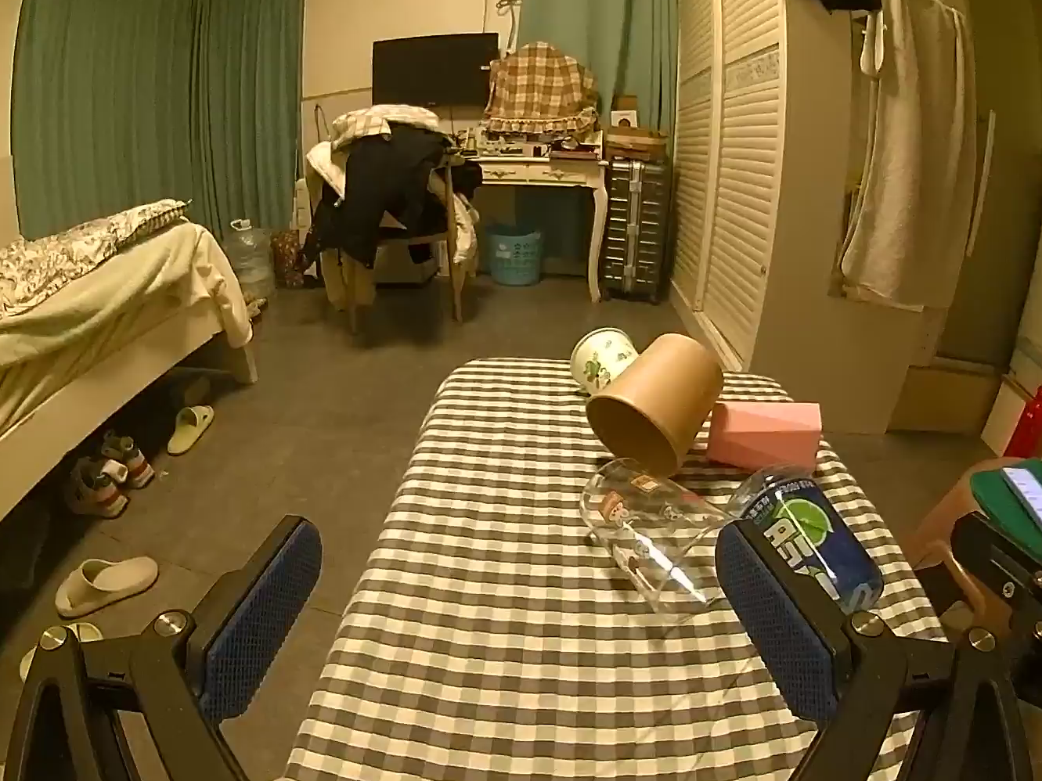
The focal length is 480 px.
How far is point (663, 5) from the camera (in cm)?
193.9
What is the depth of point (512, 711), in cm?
20.2
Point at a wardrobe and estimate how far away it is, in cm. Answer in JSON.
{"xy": [738, 161], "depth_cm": 143.6}
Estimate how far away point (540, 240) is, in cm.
250.6
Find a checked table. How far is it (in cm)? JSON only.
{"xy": [503, 631], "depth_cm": 24.8}
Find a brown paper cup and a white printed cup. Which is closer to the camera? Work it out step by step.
Brown paper cup: pixel (656, 401), depth ≈ 33.4 cm
White printed cup: pixel (603, 358), depth ≈ 44.9 cm
Depths: 33.4 < 44.9
Answer: brown paper cup
